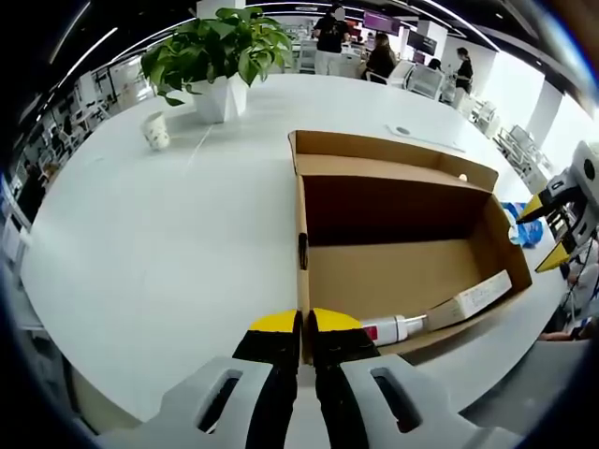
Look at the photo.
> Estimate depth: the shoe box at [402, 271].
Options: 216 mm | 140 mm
216 mm
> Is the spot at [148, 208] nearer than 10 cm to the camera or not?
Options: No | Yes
No
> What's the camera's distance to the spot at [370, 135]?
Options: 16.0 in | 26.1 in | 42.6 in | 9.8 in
16.0 in
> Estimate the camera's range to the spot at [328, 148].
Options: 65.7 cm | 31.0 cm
31.0 cm
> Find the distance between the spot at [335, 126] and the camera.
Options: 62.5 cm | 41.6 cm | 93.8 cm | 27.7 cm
41.6 cm
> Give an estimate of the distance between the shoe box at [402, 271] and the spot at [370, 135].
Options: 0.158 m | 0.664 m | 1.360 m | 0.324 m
0.324 m
